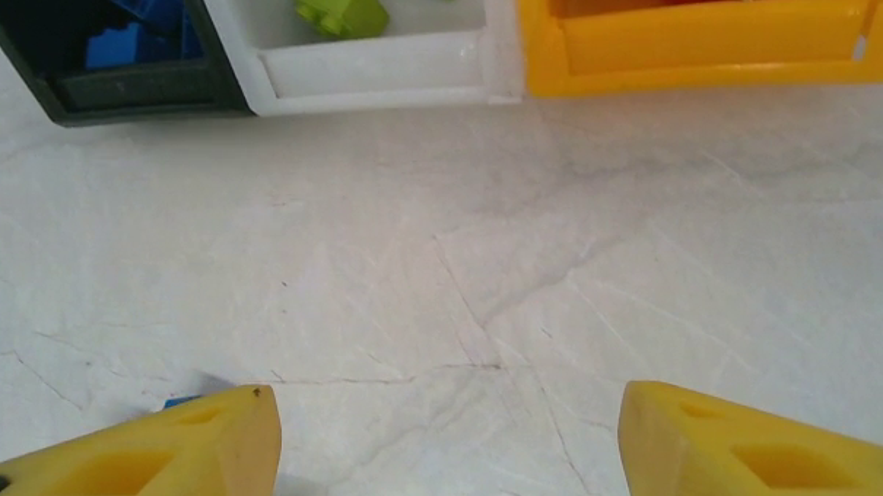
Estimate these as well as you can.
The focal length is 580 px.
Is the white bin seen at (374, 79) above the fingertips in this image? Yes.
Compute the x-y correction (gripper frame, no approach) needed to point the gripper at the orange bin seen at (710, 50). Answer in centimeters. Right by 8.5 centimeters, then up by 3.4 centimeters.
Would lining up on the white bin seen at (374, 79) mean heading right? No.
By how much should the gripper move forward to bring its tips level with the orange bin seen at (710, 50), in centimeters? About 11.8 centimeters.
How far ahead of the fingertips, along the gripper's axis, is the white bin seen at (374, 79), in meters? About 0.155 meters.
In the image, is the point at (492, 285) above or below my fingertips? Above.
